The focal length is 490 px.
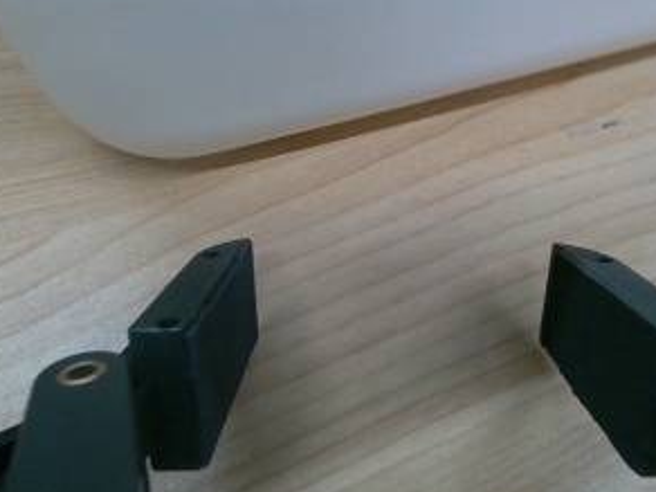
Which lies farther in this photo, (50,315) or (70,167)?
(70,167)

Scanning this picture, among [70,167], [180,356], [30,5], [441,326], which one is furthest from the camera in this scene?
[70,167]

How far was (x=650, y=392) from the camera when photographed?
0.205ft

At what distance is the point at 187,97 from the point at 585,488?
115mm

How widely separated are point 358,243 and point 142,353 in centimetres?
6.5

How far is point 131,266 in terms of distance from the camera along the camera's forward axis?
118 mm

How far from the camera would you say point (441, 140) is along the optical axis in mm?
138

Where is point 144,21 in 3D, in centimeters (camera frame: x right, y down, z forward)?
(-3.4, -4.2, 9.2)

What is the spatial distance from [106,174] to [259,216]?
4.3 centimetres

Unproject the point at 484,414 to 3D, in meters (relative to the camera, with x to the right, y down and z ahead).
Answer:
(0.033, 0.035, 0.100)

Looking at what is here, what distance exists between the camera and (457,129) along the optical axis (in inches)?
5.50

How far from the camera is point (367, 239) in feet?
0.398

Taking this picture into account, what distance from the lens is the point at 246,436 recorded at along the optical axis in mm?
99

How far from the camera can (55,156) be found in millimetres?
135

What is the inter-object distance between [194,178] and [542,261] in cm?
9.2

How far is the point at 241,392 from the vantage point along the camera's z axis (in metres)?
0.103

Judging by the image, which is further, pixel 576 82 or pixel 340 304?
pixel 576 82

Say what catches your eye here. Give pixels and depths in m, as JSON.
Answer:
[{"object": "white bin", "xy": [326, 57], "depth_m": 0.110}]
